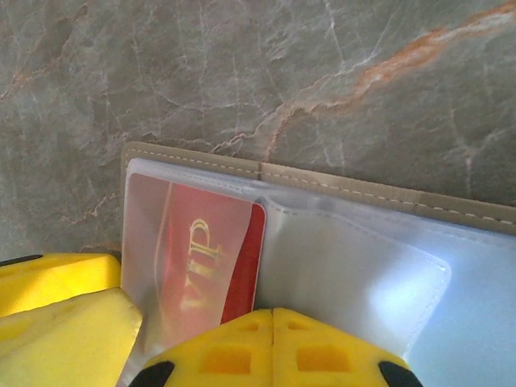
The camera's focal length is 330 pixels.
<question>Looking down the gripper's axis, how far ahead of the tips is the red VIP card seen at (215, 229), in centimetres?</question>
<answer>1.1 centimetres.</answer>
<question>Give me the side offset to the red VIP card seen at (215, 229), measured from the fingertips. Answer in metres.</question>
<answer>Left by 0.017 metres.</answer>
